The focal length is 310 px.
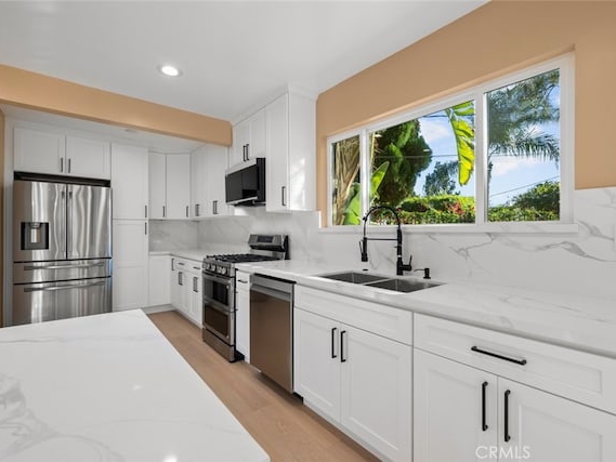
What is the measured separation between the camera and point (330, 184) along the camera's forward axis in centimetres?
297

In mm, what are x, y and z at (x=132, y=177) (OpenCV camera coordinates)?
(-2409, -732, 4387)

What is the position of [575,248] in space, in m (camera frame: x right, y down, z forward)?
(1.25, 0.08, 1.42)

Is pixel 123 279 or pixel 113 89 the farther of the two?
pixel 123 279

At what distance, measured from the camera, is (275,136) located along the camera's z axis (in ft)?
9.85

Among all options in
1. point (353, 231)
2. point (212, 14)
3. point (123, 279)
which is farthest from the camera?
point (123, 279)

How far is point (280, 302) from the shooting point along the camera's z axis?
2301 mm

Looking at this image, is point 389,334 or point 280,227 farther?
point 280,227

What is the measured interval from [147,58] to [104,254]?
8.16ft

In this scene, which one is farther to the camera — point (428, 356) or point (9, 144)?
point (9, 144)

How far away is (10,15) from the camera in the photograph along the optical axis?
194 cm

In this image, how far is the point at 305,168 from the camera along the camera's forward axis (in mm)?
2959

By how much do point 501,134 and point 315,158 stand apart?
163cm

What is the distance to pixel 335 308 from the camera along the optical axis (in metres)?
1.85

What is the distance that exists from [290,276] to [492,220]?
1.34 metres

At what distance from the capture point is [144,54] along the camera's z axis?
232 cm

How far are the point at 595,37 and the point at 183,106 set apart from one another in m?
3.24

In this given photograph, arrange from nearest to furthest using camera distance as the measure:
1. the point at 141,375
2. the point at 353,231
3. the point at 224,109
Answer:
1. the point at 141,375
2. the point at 353,231
3. the point at 224,109

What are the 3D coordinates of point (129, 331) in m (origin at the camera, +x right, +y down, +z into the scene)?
(-0.57, 0.32, 1.02)

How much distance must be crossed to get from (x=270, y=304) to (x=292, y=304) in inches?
11.4

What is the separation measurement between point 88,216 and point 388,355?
149 inches

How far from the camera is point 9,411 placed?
0.58 m

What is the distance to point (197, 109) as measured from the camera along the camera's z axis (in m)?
3.37
